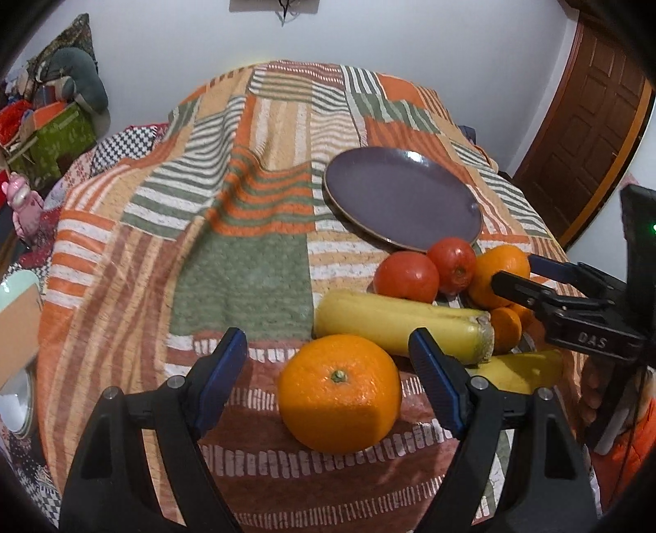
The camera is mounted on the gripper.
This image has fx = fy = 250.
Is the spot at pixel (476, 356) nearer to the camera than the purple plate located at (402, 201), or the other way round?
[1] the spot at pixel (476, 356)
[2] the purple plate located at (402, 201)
1

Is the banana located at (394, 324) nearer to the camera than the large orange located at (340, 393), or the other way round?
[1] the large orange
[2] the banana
1

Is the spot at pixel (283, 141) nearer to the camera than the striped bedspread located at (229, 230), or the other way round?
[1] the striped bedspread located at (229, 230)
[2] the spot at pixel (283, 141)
1

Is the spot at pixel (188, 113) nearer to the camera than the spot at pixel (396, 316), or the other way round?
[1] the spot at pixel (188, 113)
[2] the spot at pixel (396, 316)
2

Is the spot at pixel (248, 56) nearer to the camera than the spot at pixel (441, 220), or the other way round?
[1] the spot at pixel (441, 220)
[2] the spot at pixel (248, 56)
1

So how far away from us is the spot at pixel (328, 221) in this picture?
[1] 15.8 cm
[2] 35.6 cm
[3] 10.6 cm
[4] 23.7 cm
4

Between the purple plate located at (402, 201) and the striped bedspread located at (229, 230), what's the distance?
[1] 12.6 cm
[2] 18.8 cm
2

